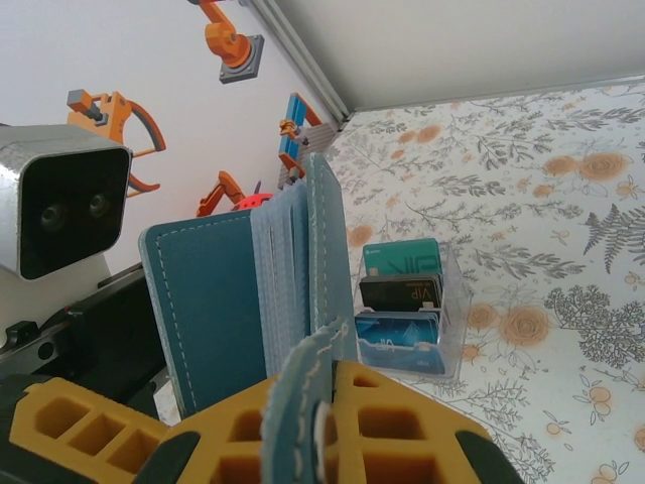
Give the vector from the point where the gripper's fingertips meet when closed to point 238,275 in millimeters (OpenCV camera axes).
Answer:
(-29, -23, 40)

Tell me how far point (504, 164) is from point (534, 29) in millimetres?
207

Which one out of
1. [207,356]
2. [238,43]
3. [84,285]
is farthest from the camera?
[238,43]

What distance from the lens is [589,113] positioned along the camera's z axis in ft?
1.511

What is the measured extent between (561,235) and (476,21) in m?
0.366

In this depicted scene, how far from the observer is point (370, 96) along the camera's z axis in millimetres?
854

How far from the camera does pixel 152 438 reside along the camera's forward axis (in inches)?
3.97

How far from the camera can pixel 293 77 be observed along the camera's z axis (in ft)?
2.677

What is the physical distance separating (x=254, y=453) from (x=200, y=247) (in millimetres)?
81

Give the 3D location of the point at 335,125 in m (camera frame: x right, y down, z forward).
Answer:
(0.026, -0.262, 0.901)

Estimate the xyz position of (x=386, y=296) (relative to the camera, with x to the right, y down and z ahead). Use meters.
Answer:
(0.064, 0.057, 0.404)

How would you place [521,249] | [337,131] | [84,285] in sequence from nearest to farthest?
[84,285] < [521,249] < [337,131]

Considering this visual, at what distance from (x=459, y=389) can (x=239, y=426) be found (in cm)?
33.4

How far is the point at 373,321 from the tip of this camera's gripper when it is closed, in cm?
31.2

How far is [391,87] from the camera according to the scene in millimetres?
792

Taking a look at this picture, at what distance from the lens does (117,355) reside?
0.511 ft

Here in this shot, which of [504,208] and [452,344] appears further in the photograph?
[504,208]

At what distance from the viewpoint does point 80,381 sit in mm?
144

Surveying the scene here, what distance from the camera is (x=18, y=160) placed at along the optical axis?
0.114m

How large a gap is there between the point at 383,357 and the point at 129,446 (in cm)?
32.4

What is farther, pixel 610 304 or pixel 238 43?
pixel 238 43

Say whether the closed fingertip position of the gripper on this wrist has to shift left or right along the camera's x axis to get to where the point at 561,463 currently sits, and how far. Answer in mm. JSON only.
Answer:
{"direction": "right", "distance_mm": 170}

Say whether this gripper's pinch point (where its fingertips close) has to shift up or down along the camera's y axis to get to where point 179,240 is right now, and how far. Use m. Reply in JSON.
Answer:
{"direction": "up", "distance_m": 0.034}

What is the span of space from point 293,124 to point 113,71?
34.6 cm

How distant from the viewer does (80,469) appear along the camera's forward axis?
0.088m

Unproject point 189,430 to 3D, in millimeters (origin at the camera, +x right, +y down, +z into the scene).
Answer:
(-21, 30, 63)

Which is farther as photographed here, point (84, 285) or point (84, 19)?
point (84, 19)
